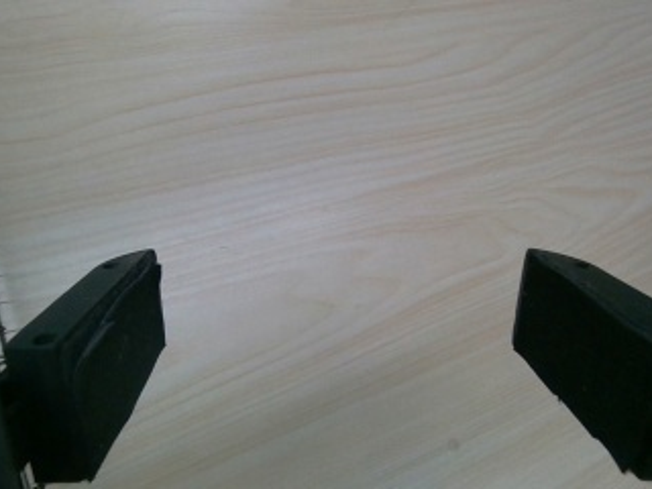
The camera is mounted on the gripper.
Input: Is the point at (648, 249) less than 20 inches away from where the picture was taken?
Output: yes
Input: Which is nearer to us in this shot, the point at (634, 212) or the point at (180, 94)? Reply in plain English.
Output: The nearer one is the point at (180, 94).
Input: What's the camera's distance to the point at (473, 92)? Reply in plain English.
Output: Maybe 12 inches.
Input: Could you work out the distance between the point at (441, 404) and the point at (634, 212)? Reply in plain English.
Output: Looks like 8 inches.
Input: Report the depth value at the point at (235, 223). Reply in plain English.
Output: It's roughly 9 inches from the lens.
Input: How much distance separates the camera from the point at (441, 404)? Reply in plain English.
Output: It's about 9 inches away.
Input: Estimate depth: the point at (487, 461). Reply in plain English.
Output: Estimated at 9 inches.
